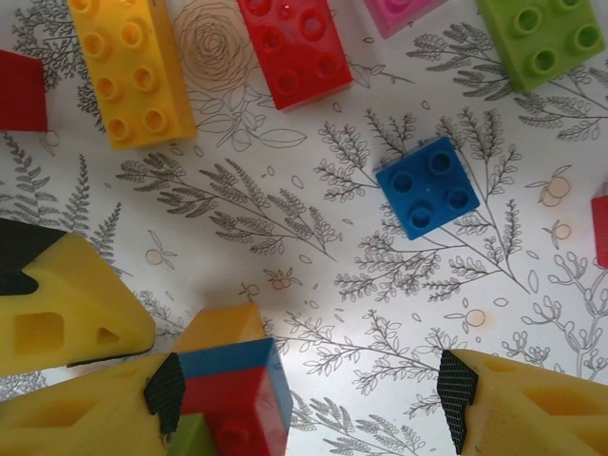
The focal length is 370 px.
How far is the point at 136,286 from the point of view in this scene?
0.19 meters

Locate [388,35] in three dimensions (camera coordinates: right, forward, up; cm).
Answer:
(3.3, 14.8, 7.7)

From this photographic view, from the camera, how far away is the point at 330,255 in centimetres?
17.7

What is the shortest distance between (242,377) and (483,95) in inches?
5.76

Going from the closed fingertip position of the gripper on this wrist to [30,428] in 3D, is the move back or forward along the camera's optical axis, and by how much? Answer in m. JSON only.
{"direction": "back", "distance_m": 0.033}

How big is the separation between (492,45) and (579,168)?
6.5 cm

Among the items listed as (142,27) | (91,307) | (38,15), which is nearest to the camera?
(91,307)

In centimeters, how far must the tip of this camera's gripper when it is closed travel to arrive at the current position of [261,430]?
3.6

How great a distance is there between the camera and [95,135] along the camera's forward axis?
173mm

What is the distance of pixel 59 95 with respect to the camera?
6.69 inches

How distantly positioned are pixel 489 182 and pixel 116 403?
0.16m

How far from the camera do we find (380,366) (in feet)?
0.62

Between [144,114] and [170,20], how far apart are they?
0.05m

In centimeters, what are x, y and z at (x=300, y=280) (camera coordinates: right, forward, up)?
(-0.3, 18.1, -2.6)

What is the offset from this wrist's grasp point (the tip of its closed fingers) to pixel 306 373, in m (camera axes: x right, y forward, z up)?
(-0.001, 0.099, -0.040)

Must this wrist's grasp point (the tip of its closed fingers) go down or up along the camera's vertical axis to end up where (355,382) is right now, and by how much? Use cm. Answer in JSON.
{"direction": "down", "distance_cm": 4.4}

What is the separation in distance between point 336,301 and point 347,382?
0.149ft

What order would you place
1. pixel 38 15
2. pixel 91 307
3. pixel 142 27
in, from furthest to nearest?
1. pixel 38 15
2. pixel 142 27
3. pixel 91 307

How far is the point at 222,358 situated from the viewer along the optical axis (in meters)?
0.14

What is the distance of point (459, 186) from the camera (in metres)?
0.14

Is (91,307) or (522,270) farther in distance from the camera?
(522,270)

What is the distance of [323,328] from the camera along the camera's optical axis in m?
0.18

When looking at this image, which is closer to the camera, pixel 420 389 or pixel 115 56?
pixel 115 56

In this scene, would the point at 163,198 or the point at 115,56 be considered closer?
the point at 115,56

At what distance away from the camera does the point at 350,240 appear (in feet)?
0.57

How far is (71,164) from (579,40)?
0.22 metres

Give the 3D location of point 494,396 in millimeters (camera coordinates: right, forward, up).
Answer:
(35, 68, -31)
